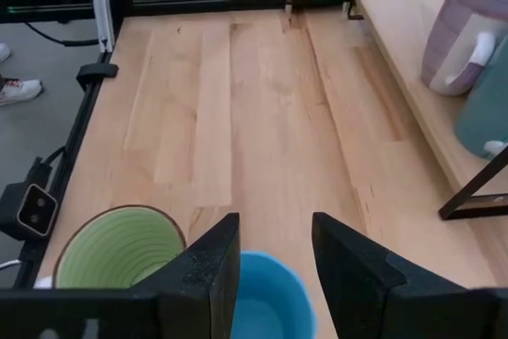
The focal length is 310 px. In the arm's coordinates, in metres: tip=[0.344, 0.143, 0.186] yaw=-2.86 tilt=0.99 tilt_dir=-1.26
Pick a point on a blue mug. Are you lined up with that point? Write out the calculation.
Blue mug: pixel (275, 315)
Going straight down, the gripper lands at: (272, 324)
Gap right in the picture ≈ 0.003 m
Gap up in the picture ≈ 0.006 m
Picture right, in the arm's axes = (cos(yaw), sin(yaw)) = (cos(-2.86), sin(-2.86)) = (-0.961, -0.278)
Picture up, in the arm's axes = (-sin(yaw), cos(yaw)) = (0.278, -0.961)
Move = gap right · picture right + gap up · picture up = 0.003 · (-0.961, -0.278) + 0.006 · (0.278, -0.961) = (-0.001, -0.007) m
Goal = tip + move = (0.344, 0.143) + (-0.001, -0.007) = (0.343, 0.136) m
Distance to move = √((-0.001)² + (-0.007)²) = 0.007 m
Lined up (within 0.02 m)? 0.007 < 0.02, so yes
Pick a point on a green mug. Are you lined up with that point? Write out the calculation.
Green mug: pixel (128, 241)
Going straight down, the gripper lands at: (272, 324)
Gap right in the picture ≈ -0.114 m
Gap up in the picture ≈ 0.050 m
Picture right, in the arm's axes = (cos(yaw), sin(yaw)) = (cos(-2.86), sin(-2.86)) = (-0.961, -0.278)
Picture up, in the arm's axes = (-sin(yaw), cos(yaw)) = (0.278, -0.961)
Move = gap right · picture right + gap up · picture up = -0.114 · (-0.961, -0.278) + 0.050 · (0.278, -0.961) = (0.123, -0.016) m
Goal = tip + move = (0.344, 0.143) + (0.123, -0.016) = (0.467, 0.127) m
Distance to move = √(0.123² + (-0.016)²) = 0.124 m
Lined up (within 0.02 m)? 0.124 ≥ 0.02, so no
